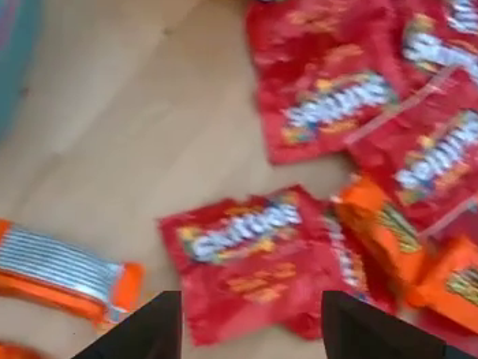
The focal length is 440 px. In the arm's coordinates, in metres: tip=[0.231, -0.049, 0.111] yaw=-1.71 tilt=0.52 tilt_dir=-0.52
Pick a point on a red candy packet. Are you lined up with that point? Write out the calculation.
Red candy packet: pixel (250, 250)
Going straight down, the gripper lands at: (185, 304)
Error right in the picture: about 0.032 m
Error up in the picture: about 0.027 m
Picture right, in the arm's axes = (cos(yaw), sin(yaw)) = (cos(-1.71), sin(-1.71)) = (-0.139, -0.990)
Picture up, in the arm's axes = (-sin(yaw), cos(yaw)) = (0.990, -0.139)
Move = error right * picture right + error up * picture up = 0.032 * (-0.139, -0.990) + 0.027 * (0.990, -0.139) = (0.022, -0.035) m
Goal = tip + move = (0.231, -0.049) + (0.022, -0.035) = (0.253, -0.084) m
Length of the move = sqrt(0.022^2 + (-0.035)^2) = 0.041 m
Lined up (within 0.02 m)? 0.041 >= 0.02, so no
